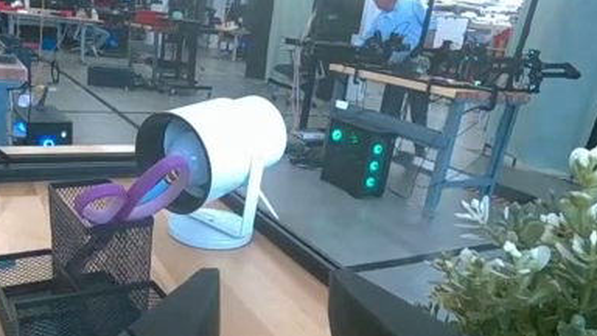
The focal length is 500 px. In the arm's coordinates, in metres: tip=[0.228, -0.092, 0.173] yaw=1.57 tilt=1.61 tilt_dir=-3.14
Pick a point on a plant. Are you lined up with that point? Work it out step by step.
Plant: pixel (588, 304)
Where the gripper would land, going straight down: below the image
Error right in the image ≈ 0.097 m
Error up in the image ≈ 0.033 m
Image right, in the arm's axes = (cos(yaw), sin(yaw)) = (cos(1.57), sin(1.57)) = (0.001, 1.000)
Image up, in the arm's axes = (-sin(yaw), cos(yaw)) = (-1.000, 0.001)
Move = error right × image right + error up × image up = 0.097 × (0.001, 1.000) + 0.033 × (-1.000, 0.001) = (-0.033, 0.097) m
Goal = tip + move = (0.228, -0.092) + (-0.033, 0.097) = (0.195, 0.005) m
Length of the move = √((-0.033)² + 0.097²) = 0.102 m
Lined up (within 0.02 m)? 0.102 ≥ 0.02, so no
